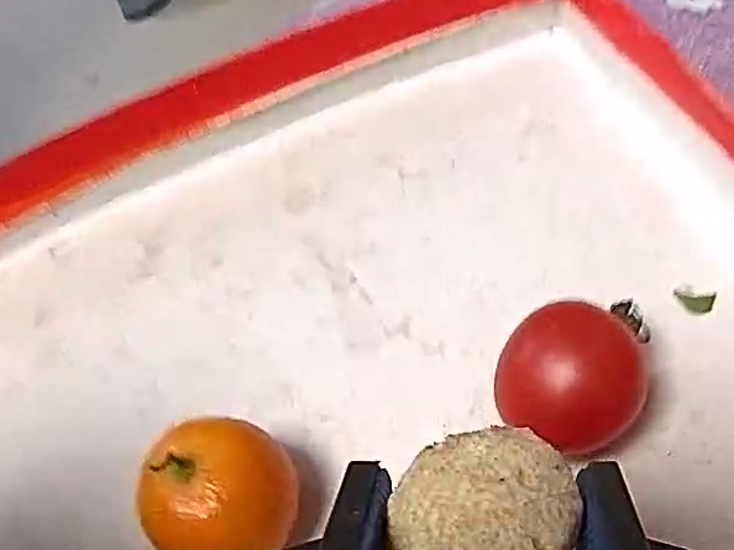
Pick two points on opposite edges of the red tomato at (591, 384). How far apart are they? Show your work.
Actual size ≈ 3.1 cm
Edge pixels: (506, 341), (641, 410)
Apparent size = √((641 - 506)² + (410 - 341)²) = 152 px
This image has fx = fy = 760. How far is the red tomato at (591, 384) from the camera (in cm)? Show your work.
Depth = focal length × actual size / apparent size = 760 × 3.1 / 152 = 15.5 cm
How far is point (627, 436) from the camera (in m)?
0.17
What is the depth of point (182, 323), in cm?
20.3
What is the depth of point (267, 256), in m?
0.21
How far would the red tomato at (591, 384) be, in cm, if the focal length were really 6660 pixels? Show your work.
Depth = focal length × actual size / apparent size = 6660 × 3.1 / 152 = 135.8 cm
